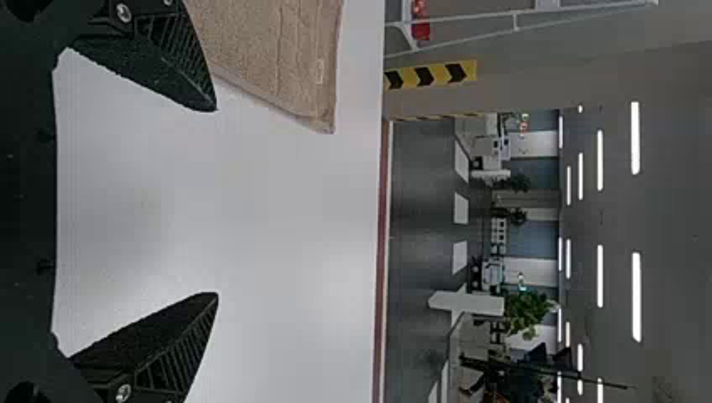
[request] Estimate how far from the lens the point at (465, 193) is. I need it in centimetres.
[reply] roughly 786.0 centimetres
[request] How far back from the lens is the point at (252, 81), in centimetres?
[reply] roughly 30.7 centimetres
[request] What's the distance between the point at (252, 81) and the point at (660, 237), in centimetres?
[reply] roughly 574.3 centimetres
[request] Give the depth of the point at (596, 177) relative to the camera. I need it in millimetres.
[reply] roughly 7827 millimetres
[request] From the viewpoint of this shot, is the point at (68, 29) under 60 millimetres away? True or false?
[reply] false
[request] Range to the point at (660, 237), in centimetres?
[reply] roughly 453.1 centimetres
